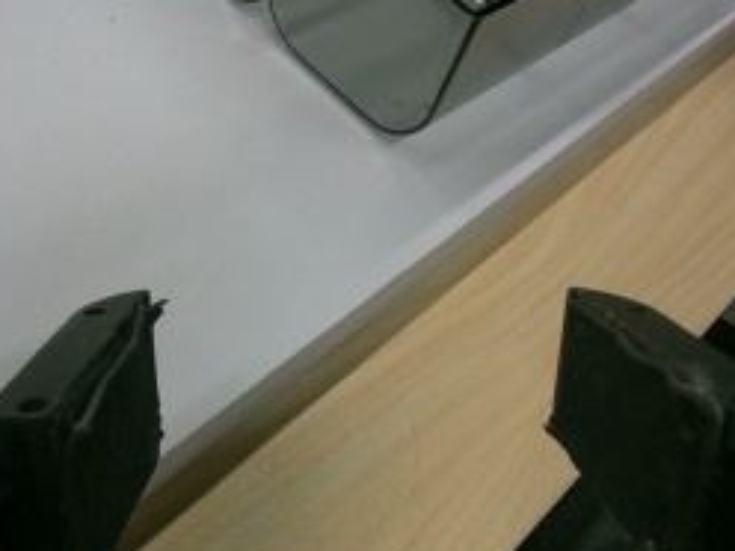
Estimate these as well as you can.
<question>Of the two, the point at (671, 75) and the point at (75, 170), which is closest to the camera?</question>
<answer>point at (75, 170)</answer>
<question>Is the point at (647, 223) at a shallower depth than the box at pixel (451, 4)? Yes or no?</question>
<answer>No.</answer>
<question>Between the point at (523, 1) and the point at (487, 179), which is nearer the lens?</question>
<answer>point at (523, 1)</answer>
<question>What's the depth to the point at (158, 250)? Measure in inches.</question>
<answer>5.4</answer>
<question>Estimate the true distance between the point at (487, 179) and the box at pixel (451, 4). Measure in inches.</question>
<answer>2.1</answer>
<question>The point at (182, 457): less than 1.9 inches from camera? Yes or no?</question>
<answer>No.</answer>
